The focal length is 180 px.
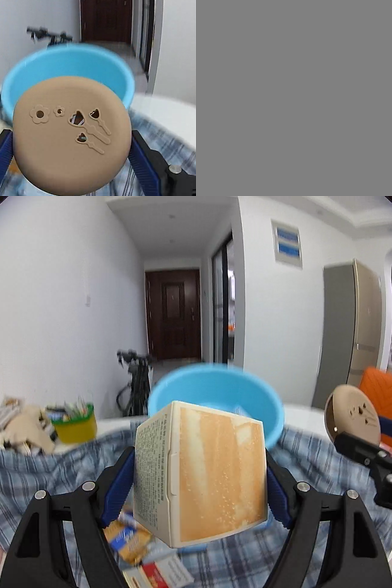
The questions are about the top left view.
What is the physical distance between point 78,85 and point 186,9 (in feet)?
5.280

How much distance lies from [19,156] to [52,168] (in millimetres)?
23

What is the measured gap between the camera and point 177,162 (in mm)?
337

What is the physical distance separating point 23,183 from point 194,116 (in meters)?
0.519

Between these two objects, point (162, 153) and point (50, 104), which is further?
point (162, 153)

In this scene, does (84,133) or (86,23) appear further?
(86,23)

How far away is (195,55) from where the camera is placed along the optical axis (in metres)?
1.490

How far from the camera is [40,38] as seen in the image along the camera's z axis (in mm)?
1033

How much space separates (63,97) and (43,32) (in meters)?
1.030

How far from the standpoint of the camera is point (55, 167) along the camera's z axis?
94mm

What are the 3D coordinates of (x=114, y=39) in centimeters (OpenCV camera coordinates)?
(42.5, -138.3, 413.7)

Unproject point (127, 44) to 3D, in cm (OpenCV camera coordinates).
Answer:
(74.2, -126.4, 415.5)

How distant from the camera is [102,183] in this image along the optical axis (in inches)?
3.86

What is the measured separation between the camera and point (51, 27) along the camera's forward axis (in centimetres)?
221.1

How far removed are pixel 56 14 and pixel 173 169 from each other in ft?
8.523

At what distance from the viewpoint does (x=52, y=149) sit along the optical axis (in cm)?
9.9

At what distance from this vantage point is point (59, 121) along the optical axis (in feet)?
0.352

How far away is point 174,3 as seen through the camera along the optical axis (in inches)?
50.46

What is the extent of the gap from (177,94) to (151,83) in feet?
0.975

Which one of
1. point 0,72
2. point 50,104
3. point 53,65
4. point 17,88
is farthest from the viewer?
point 0,72

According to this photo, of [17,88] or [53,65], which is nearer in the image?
[17,88]

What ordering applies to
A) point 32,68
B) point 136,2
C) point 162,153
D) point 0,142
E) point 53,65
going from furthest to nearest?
1. point 136,2
2. point 53,65
3. point 32,68
4. point 162,153
5. point 0,142

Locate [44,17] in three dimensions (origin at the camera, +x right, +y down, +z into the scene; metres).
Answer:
(-0.619, -0.958, 1.916)
